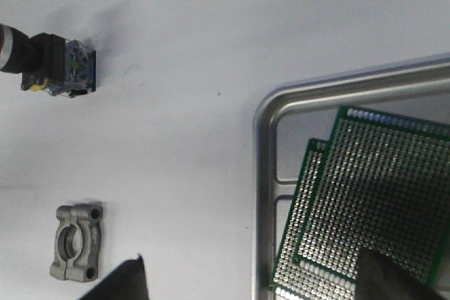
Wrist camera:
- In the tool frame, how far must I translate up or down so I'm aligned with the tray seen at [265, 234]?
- Down 0.027 metres.
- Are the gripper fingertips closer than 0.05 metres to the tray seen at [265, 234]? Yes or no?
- No.
